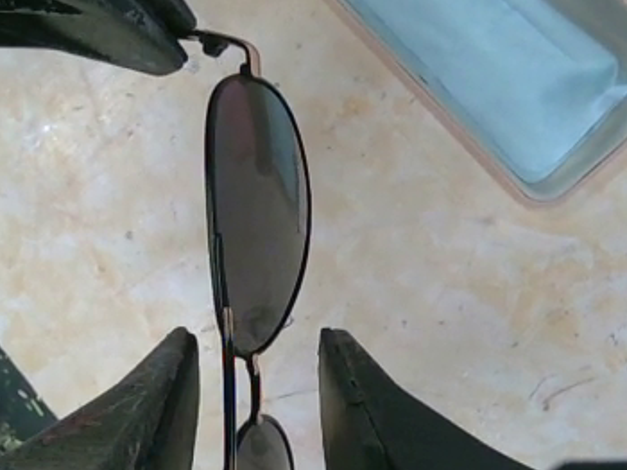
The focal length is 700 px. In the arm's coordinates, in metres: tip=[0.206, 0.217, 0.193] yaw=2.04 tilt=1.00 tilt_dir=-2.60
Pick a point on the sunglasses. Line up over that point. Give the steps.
Sunglasses: at (258, 205)
Going straight down, the gripper lands at: (261, 341)
Offset right in the image ≈ 0.000 m
Offset up in the image ≈ 0.028 m
Image right, in the arm's axes = (cos(yaw), sin(yaw)) = (cos(2.04), sin(2.04)) = (-0.452, 0.892)
Image up, in the arm's axes = (-sin(yaw), cos(yaw)) = (-0.892, -0.452)
Move = offset right × image right + offset up × image up = 0.000 × (-0.452, 0.892) + 0.028 × (-0.892, -0.452) = (-0.025, -0.013) m
Target = tip + move = (0.206, 0.217) + (-0.025, -0.013) = (0.181, 0.204) m
Distance to move = √((-0.025)² + (-0.013)²) = 0.028 m
Lined up to begin with (within 0.02 m)? 0.028 ≥ 0.02, so no
